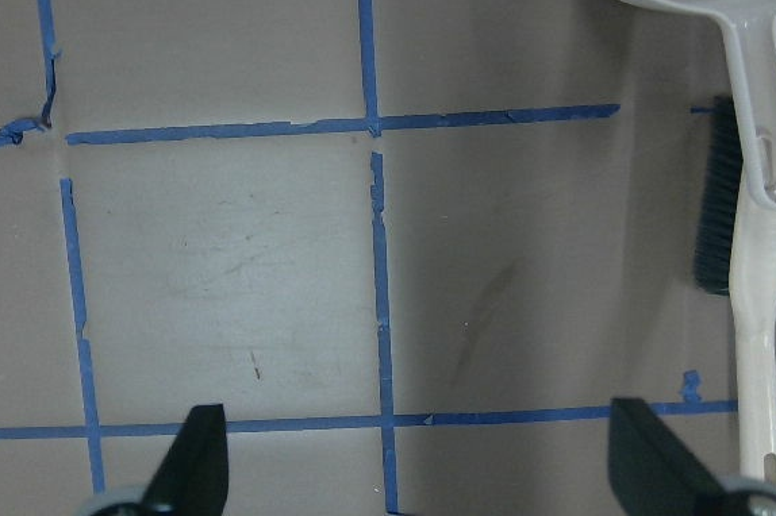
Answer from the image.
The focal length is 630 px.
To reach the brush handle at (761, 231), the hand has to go right.
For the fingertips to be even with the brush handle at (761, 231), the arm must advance 26.7 cm.
